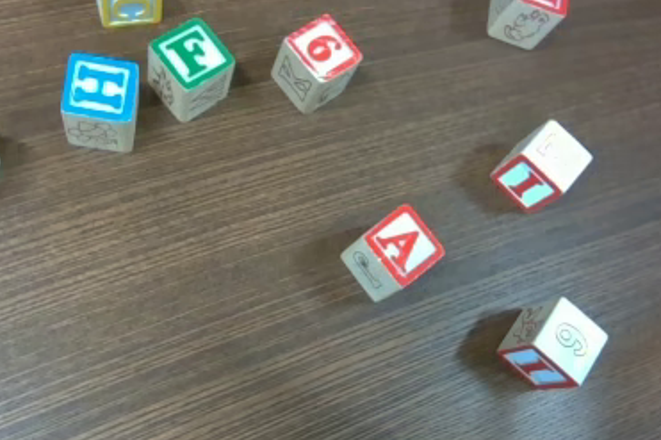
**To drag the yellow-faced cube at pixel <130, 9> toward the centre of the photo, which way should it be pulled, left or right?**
Right

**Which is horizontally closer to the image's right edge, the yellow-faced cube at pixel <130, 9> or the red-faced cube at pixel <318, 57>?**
The red-faced cube

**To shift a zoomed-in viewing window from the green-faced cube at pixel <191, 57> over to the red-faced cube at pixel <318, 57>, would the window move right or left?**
Right

